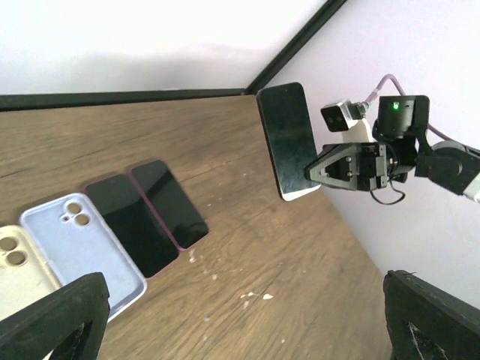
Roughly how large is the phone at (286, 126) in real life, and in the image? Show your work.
Physical size ≈ 14.5 cm
Opposite edges: (277, 85), (303, 195)
Size in pixels = √((303 − 277)² + (195 − 85)²) = 113 px
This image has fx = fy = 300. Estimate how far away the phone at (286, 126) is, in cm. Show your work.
Distance from the camera = focal length × physical size / size in pixels = 300 × 14.5 / 113 = 38.5 cm
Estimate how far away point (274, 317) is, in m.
0.475
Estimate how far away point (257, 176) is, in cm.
65.3
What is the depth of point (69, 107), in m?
0.456
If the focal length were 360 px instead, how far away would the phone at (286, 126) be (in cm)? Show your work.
Distance from the camera = focal length × physical size / size in pixels = 360 × 14.5 / 113 = 46.2 cm
